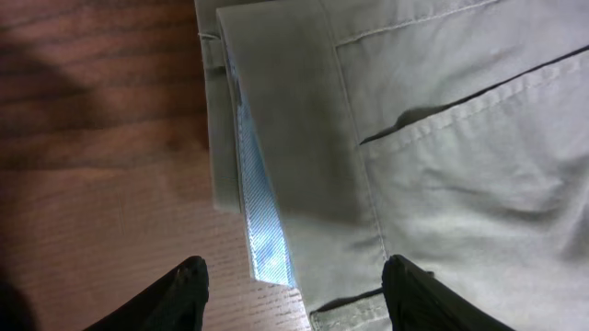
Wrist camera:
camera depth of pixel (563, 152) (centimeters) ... 13.0
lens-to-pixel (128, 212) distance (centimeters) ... 14.1
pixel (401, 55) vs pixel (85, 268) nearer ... pixel (401, 55)
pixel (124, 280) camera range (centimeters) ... 14.7
